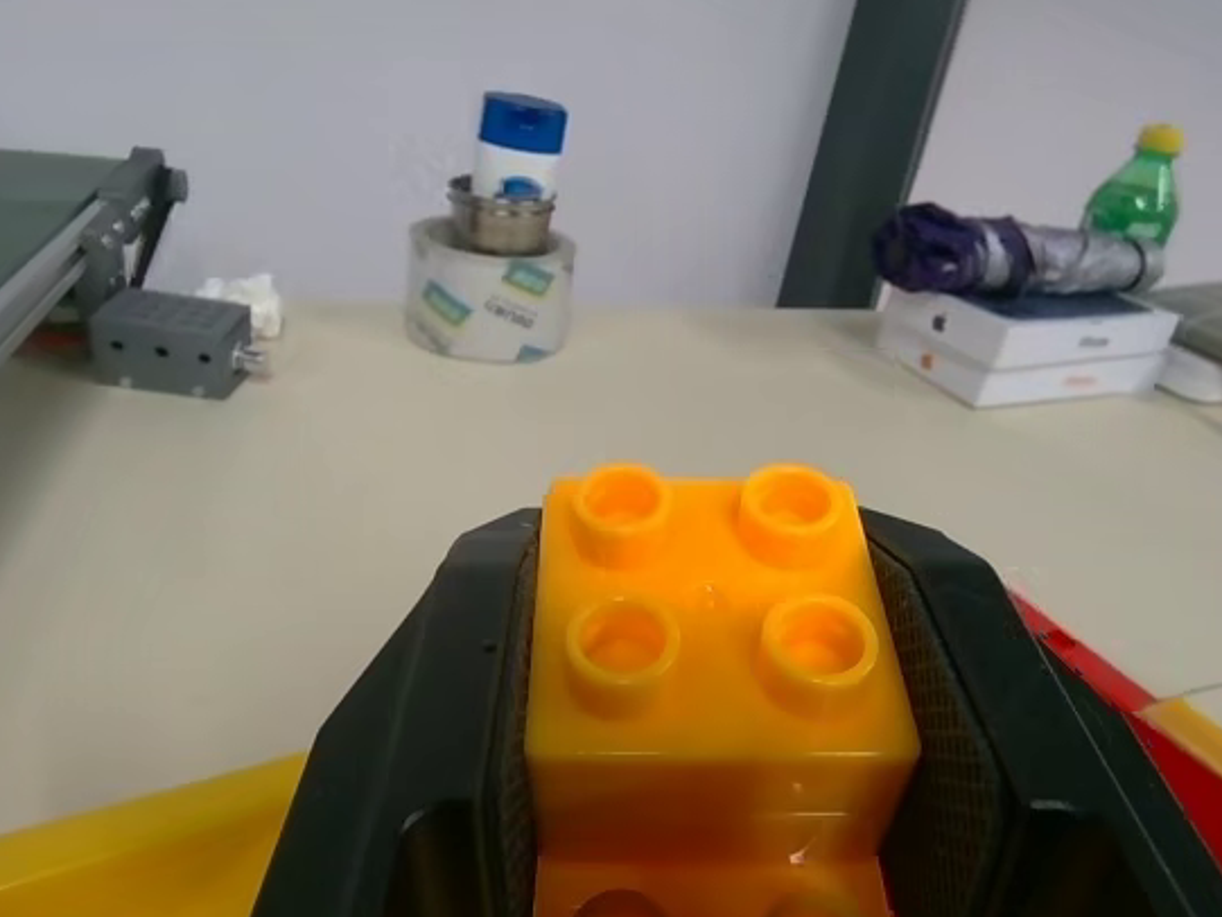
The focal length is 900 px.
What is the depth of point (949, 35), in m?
0.865
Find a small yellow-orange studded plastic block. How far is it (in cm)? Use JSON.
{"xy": [712, 662], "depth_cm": 7.4}
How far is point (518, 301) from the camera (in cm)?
48.4
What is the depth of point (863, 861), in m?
0.076
